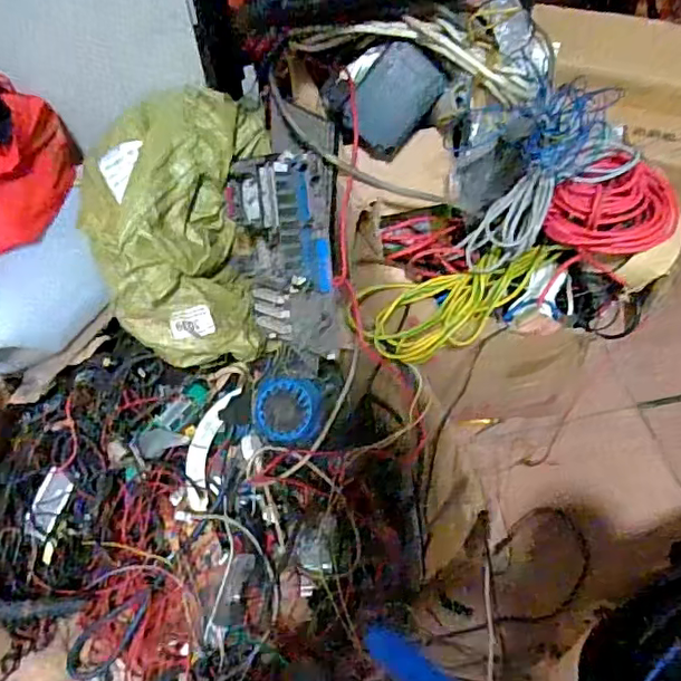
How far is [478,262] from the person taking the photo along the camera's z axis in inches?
27.88

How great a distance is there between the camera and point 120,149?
2.689ft

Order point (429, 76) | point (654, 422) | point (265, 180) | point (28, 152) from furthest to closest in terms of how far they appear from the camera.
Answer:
1. point (654, 422)
2. point (28, 152)
3. point (265, 180)
4. point (429, 76)

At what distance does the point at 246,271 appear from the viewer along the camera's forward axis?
0.87 meters

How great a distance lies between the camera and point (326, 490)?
864 millimetres

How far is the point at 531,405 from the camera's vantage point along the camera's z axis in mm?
919

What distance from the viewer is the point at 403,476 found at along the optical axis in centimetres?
80.9

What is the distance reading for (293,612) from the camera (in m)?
0.85

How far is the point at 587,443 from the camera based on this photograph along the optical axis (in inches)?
42.26

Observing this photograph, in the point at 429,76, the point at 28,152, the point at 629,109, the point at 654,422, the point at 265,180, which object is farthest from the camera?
the point at 629,109

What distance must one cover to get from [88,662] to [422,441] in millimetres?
506

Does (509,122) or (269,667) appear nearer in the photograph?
(509,122)

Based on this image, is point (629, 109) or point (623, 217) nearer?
point (623, 217)

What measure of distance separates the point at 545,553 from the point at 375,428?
0.34 metres

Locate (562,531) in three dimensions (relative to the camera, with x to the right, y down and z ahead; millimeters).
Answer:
(336, 290, 950)

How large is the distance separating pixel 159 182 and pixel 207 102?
0.534 feet

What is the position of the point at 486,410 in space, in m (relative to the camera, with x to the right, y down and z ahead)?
(0.214, 0.103, 0.920)

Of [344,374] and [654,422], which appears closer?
[344,374]

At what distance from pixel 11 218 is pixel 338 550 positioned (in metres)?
0.61

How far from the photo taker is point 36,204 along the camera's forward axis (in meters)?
0.81

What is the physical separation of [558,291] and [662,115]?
2.049 feet

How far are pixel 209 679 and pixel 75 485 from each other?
0.30 meters

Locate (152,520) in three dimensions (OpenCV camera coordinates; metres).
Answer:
(-0.262, 0.251, 0.871)
